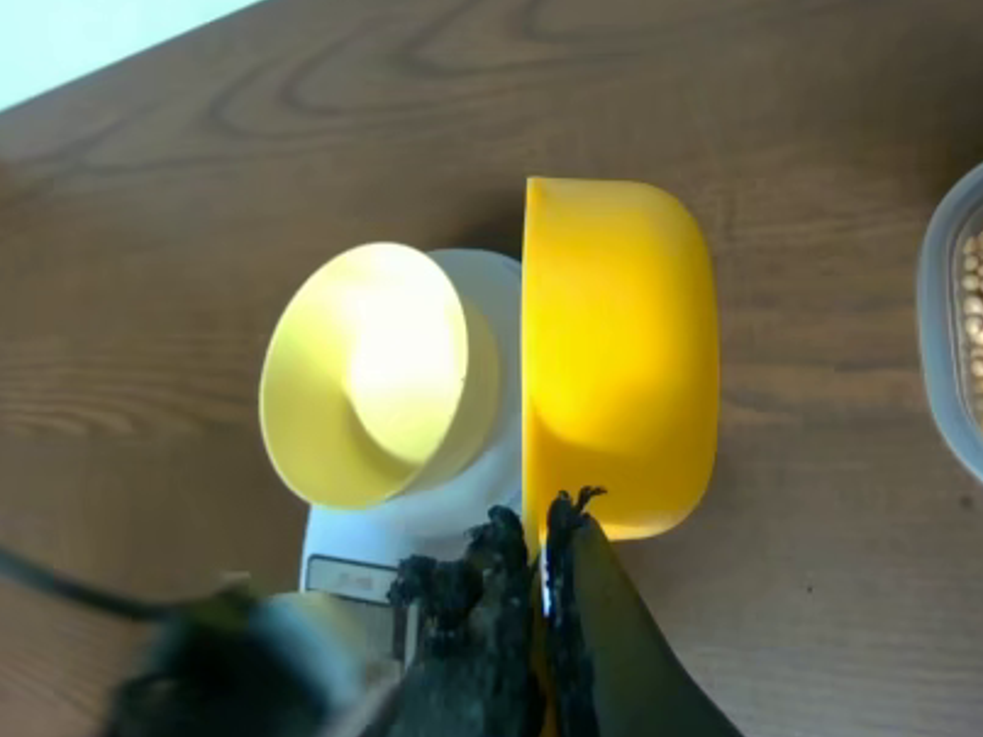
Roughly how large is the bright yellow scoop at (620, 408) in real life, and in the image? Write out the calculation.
Real size ≈ 5.4 cm
Edges: (620, 184), (620, 538)
Size in the image = 538 - 184 = 354 px
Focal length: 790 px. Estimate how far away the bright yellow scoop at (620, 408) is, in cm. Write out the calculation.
Depth = focal length × real size / size in the image = 790 × 5.4 / 354 = 12.1 cm
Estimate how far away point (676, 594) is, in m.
0.329
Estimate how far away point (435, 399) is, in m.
0.370
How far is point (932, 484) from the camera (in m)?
0.293
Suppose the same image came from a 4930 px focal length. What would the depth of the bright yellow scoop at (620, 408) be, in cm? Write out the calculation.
Depth = focal length × real size / size in the image = 4930 × 5.4 / 354 = 75.2 cm
